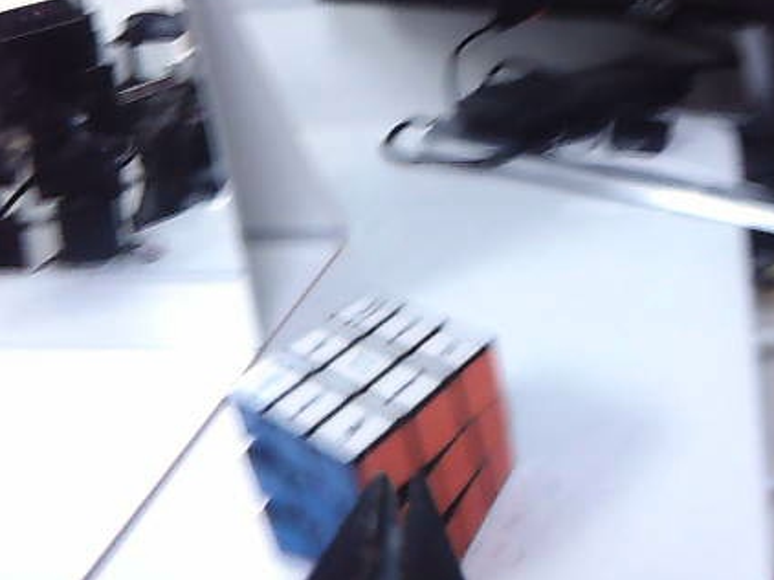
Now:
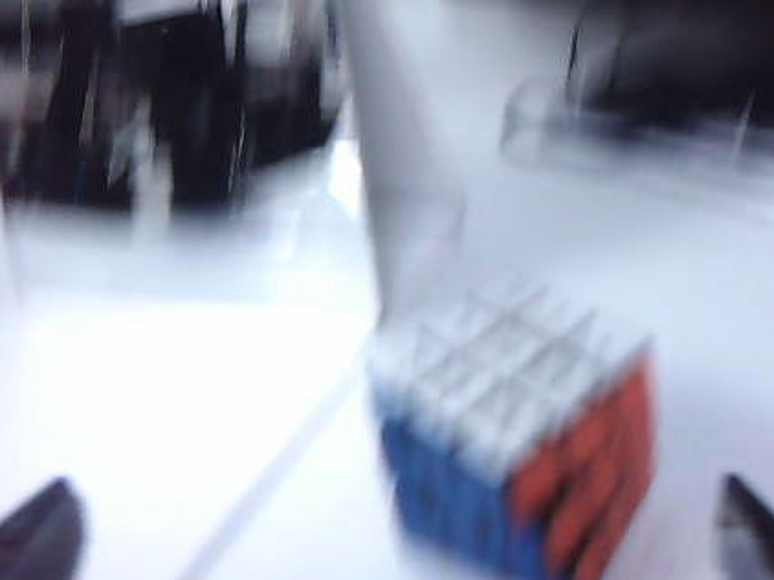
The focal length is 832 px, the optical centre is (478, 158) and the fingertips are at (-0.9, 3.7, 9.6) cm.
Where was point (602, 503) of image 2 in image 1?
[457, 494]
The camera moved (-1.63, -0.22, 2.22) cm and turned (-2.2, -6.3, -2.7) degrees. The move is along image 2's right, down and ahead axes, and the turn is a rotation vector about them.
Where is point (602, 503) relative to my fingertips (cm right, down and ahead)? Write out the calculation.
Match in image 1: (457, 494)
Lens distortion: small
Without the rotation = (457, 494) rotated by (2.2, 6.3, 2.7) degrees = (533, 459)
Parallax in x = 533 - 602 = -69 px
Pixels from centre = 533 - 478 = 55 px
Depth = (focal length × move right - pixels from centre × move ahead) / parallax = (832 × (-1.63) - 55 × 2.22) / (-69) = (-1356.16 - 122.1) / (-69) = -1478.26 / (-69) = 21.4 cm
Right of the camera = (x - centre x) × depth / focal length = (602 - 478) × 21.4 / 832 = 3.2 cm
Down from the camera = (y - centre y) × depth / focal length = (503 - 158) × 21.4 / 832 = 8.9 cm
From the fingertips = (right, down, depth) - fingertips = (3.2, 8.9, 21.4) - (-0.9, 3.7, 9.6) = (4.1, 5.2, 11.8) cm
Between the fingers? no
